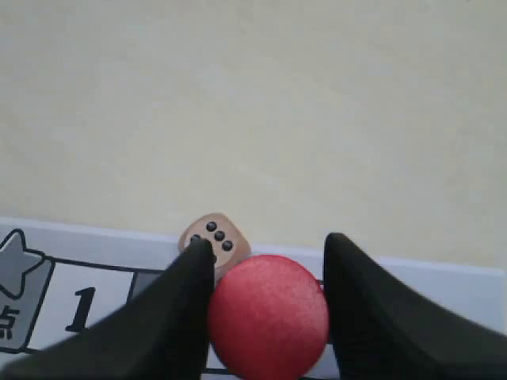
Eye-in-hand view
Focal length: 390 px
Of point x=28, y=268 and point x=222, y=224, point x=28, y=268 is lower.
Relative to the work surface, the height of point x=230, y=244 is 0.031 m.
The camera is 0.215 m above the work surface.
